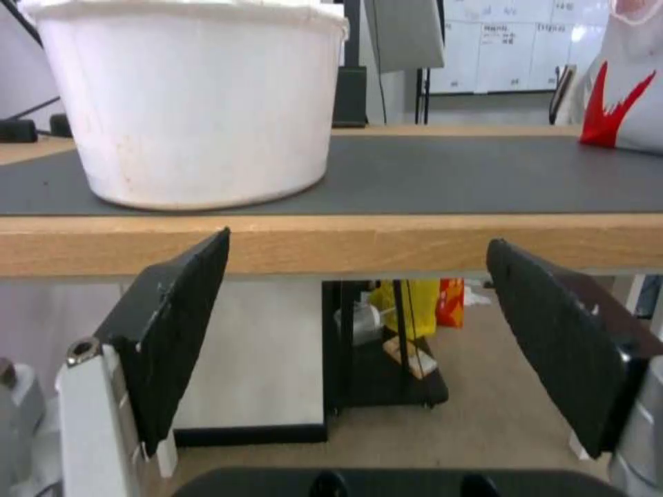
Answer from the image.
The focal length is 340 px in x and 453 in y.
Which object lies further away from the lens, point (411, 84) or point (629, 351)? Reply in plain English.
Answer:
Point (411, 84) is further.
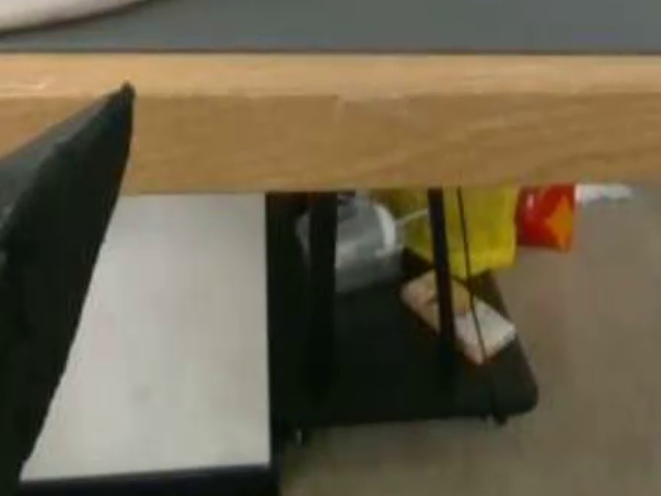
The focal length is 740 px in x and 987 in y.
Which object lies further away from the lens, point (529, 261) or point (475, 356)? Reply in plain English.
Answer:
Point (529, 261) is further.
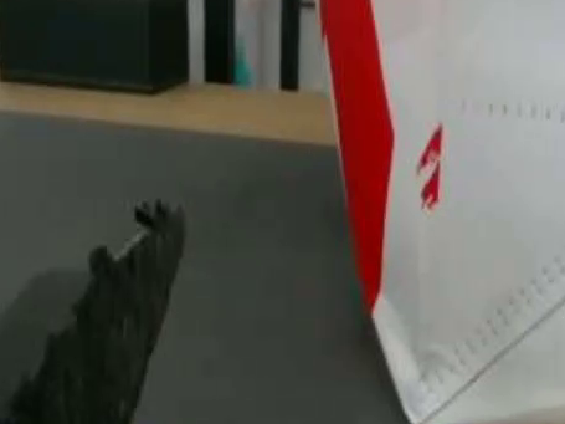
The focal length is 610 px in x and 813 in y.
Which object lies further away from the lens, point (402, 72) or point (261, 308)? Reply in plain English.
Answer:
Point (261, 308) is further.
